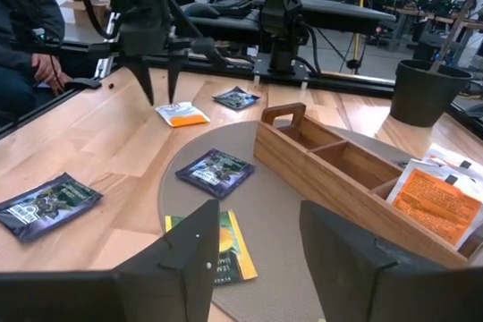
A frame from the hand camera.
Q1. Is the orange-and-white packet at (180, 114) positioned less than 50 cm from the arm's fingertips?
A1. Yes

